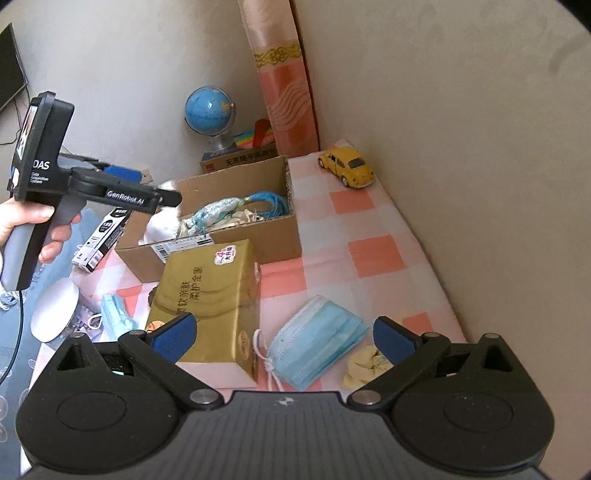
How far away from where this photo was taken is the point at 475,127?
0.494 feet

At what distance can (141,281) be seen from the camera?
339mm

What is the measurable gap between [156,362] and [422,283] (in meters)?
0.26

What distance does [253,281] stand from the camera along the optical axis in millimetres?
266

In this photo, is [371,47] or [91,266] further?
[91,266]

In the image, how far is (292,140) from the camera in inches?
33.64

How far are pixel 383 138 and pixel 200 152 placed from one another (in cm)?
112.2

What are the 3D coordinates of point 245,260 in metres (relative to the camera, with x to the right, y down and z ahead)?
(-0.038, 0.007, 0.254)

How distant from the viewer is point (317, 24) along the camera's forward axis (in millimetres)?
449

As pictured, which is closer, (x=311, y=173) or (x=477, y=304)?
(x=477, y=304)

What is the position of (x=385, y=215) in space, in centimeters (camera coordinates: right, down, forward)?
(12.9, -4.9, 34.2)

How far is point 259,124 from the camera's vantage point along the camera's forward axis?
45.41 inches

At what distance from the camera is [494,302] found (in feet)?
0.56

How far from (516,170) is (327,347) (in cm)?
19.2

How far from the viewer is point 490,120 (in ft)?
0.43

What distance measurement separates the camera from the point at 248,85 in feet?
3.48

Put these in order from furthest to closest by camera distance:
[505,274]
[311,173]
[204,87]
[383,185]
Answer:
[204,87]
[311,173]
[383,185]
[505,274]

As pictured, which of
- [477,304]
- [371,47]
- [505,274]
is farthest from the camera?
[371,47]

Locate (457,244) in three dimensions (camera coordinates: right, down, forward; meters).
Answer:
(0.158, -0.009, 0.219)

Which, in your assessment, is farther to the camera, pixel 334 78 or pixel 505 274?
pixel 334 78

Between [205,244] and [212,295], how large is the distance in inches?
3.19

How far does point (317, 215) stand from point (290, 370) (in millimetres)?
224

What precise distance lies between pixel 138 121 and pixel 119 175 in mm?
1105
